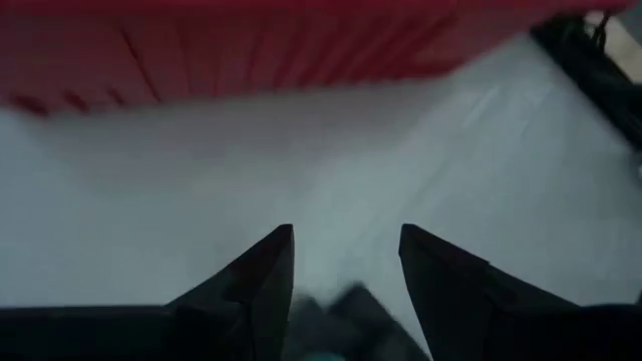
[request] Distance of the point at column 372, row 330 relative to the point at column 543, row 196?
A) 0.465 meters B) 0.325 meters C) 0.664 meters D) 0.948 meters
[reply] B
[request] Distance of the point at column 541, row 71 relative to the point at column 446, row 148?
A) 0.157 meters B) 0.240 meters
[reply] B
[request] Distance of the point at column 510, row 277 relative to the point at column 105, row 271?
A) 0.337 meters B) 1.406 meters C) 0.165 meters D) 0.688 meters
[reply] A
